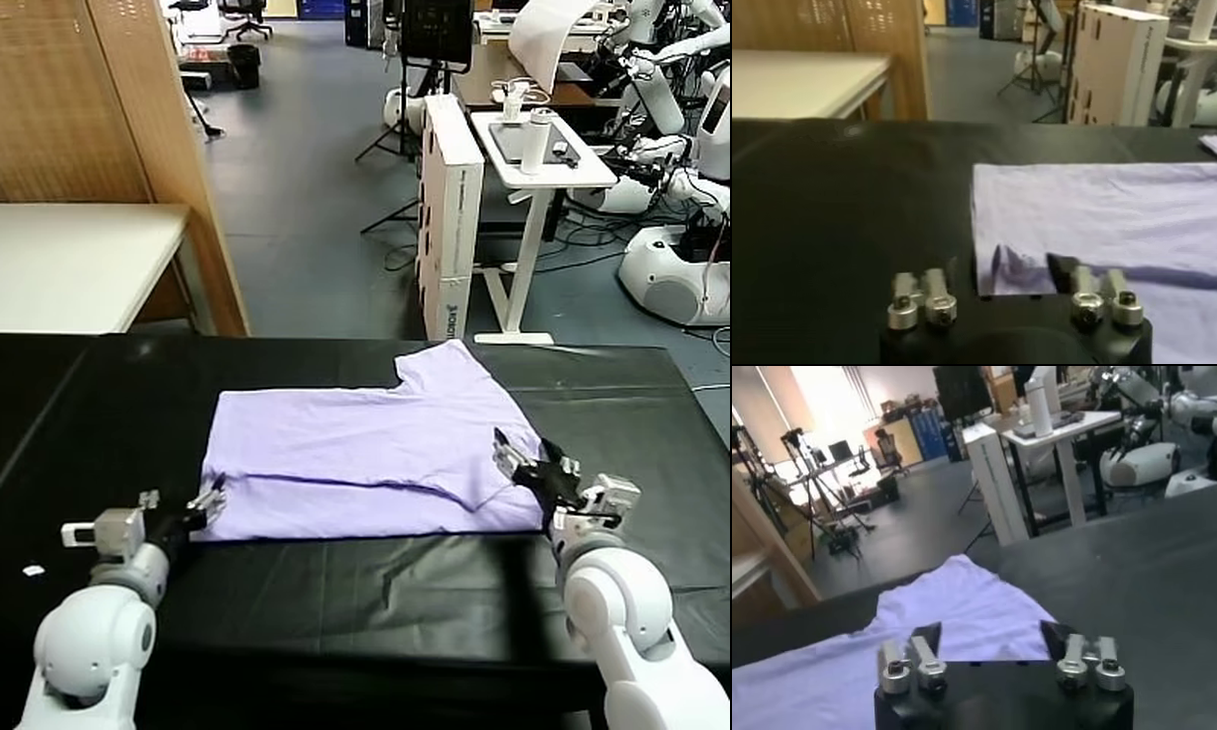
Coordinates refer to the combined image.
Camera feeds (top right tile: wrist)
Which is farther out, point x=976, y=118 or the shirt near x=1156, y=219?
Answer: point x=976, y=118
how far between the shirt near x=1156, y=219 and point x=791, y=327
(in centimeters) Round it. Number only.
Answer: 33
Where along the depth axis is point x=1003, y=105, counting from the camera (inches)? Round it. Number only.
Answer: 121
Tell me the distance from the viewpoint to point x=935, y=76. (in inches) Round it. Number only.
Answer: 153
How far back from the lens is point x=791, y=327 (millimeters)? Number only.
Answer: 240
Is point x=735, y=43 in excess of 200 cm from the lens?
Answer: no
